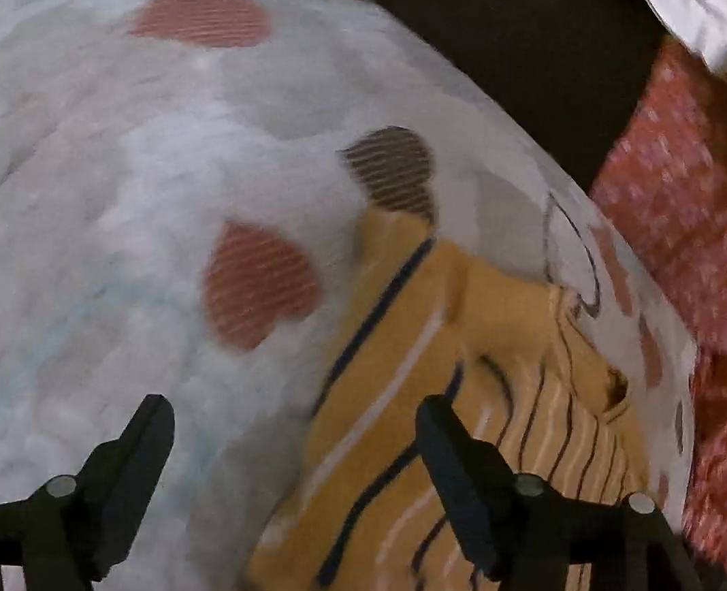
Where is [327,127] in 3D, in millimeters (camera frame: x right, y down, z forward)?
(-20, -104, 245)

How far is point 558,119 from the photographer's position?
426mm

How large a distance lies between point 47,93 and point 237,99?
10.9 centimetres

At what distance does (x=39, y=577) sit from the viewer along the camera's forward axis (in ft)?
0.14

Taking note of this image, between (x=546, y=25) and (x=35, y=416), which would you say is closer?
(x=35, y=416)

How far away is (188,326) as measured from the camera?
0.535 ft

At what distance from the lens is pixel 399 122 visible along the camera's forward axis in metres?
0.28

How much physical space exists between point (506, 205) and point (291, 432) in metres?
0.25

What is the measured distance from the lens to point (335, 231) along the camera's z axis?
0.735ft

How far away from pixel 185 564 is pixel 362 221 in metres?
0.19

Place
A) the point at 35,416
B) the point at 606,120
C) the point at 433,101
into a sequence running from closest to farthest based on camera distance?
the point at 35,416 < the point at 433,101 < the point at 606,120

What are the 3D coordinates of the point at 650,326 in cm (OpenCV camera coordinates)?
(39.7, 4.3, 47.3)

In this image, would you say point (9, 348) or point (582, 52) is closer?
point (9, 348)

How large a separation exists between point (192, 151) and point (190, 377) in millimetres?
113

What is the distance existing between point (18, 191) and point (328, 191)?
0.16m

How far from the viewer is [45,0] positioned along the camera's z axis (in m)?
0.15

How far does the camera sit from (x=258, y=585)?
0.13 m

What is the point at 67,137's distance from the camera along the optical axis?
14.9cm

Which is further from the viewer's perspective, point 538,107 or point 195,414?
point 538,107

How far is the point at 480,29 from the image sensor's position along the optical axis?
0.37 m

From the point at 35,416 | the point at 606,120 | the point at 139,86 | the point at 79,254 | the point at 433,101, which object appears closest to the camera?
the point at 35,416

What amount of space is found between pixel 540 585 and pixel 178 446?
138 mm

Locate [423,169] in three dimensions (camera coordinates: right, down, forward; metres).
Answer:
(0.043, -0.087, 0.282)
